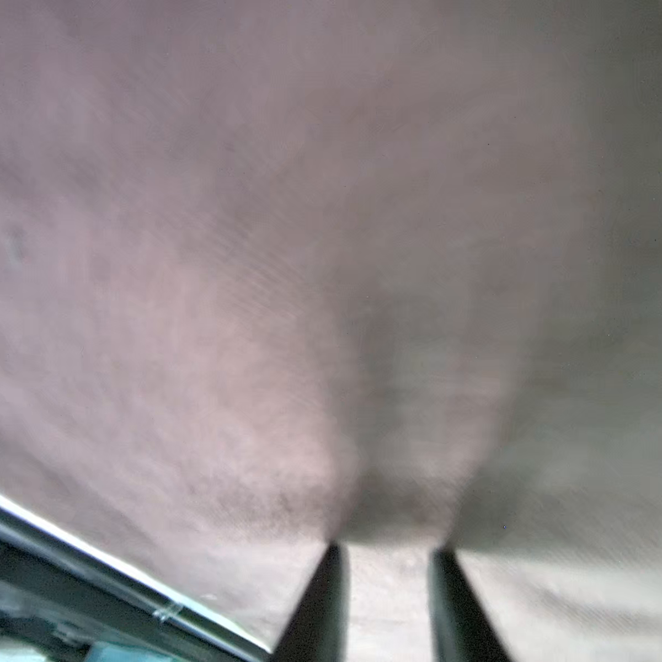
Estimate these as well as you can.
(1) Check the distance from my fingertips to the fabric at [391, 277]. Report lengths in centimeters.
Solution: 7.2
